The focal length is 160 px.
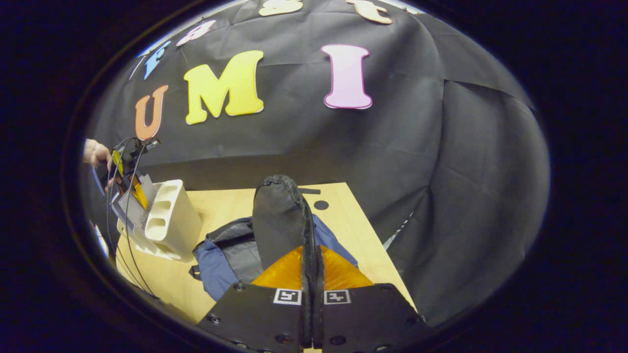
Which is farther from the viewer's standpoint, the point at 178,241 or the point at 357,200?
the point at 357,200

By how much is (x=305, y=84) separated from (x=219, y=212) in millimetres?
650

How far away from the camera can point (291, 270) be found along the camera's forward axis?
9.7 cm

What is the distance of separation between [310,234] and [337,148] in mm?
554

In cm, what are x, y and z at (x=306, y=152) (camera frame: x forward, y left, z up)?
(62.9, 1.8, 17.9)

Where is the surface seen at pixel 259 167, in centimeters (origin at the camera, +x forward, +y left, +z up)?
(65.7, 21.8, 11.7)

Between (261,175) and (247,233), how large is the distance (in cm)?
34.8

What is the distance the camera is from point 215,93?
43.1 cm

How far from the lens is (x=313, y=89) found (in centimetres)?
46.4

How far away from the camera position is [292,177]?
70.9 cm

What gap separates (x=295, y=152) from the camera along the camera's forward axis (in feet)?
2.043

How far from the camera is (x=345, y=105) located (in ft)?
1.652

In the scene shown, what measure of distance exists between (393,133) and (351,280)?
2.236 ft

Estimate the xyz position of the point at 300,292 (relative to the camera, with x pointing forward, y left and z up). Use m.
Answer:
(0.068, 0.006, -0.059)

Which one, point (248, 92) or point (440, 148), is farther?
point (440, 148)

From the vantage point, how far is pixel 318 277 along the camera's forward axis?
0.091 metres

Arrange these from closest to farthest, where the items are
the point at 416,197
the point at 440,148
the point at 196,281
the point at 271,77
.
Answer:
the point at 196,281
the point at 271,77
the point at 440,148
the point at 416,197

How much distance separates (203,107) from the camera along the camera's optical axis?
1.499 ft

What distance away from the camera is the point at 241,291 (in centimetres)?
6.3

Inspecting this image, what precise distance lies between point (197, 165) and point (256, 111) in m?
0.396

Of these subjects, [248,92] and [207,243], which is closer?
[207,243]

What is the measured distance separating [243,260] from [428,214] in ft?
2.931

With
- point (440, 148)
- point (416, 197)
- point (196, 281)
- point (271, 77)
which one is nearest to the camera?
point (196, 281)
